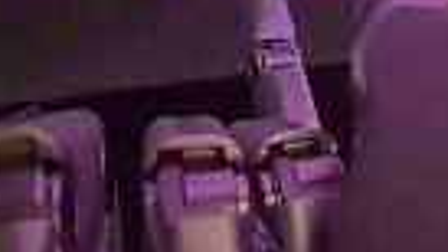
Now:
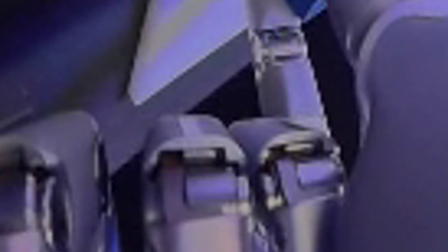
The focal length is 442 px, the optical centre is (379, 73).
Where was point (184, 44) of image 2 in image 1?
out of view
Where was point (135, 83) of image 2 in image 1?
out of view
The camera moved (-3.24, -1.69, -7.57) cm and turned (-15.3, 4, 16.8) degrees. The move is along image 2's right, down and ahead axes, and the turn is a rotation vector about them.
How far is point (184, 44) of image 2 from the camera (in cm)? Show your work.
Match in image 1: out of view, so can't triangulate
Depth by eye ~ 15.6 cm
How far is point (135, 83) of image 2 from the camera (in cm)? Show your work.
Match in image 1: out of view, so can't triangulate
Depth by eye ~ 14.8 cm
